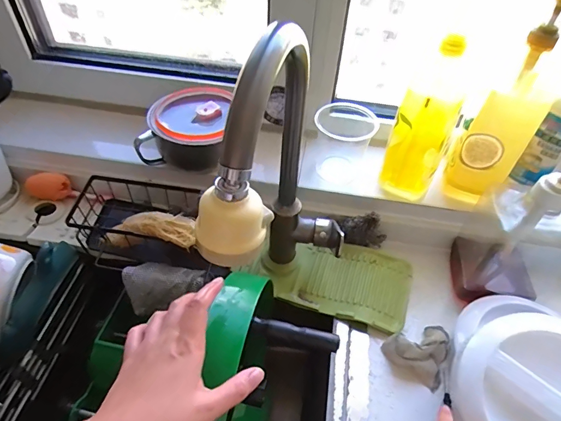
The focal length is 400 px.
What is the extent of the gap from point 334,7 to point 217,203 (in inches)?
17.11

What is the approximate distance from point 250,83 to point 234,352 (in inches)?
9.95

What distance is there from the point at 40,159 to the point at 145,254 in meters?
0.273

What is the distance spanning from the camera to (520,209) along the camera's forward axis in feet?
1.701

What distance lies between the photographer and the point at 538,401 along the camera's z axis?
44.0 cm

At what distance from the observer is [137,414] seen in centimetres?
28.6

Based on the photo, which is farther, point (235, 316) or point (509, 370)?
point (509, 370)

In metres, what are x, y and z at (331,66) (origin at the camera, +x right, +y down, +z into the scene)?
(0.083, -0.236, 0.651)

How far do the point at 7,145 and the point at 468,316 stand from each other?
77.8cm

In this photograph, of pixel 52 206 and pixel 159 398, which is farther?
pixel 52 206

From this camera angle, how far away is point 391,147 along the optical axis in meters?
0.612

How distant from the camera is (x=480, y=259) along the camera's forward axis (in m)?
0.545

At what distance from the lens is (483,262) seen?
542 millimetres

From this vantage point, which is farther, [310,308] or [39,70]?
[39,70]

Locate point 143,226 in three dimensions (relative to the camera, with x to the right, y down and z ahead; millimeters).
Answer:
(-189, 22, 549)

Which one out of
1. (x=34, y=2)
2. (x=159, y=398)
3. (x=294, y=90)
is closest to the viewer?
(x=159, y=398)

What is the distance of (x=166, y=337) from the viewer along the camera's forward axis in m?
0.349

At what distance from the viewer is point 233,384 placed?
33.2cm

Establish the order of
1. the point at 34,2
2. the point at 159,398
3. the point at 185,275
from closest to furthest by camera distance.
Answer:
the point at 159,398
the point at 185,275
the point at 34,2

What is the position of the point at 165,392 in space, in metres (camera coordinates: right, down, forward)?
(-0.087, 0.137, 0.301)

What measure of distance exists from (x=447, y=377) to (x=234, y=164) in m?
0.434

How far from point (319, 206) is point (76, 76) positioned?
548 millimetres

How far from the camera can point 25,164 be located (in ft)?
2.287
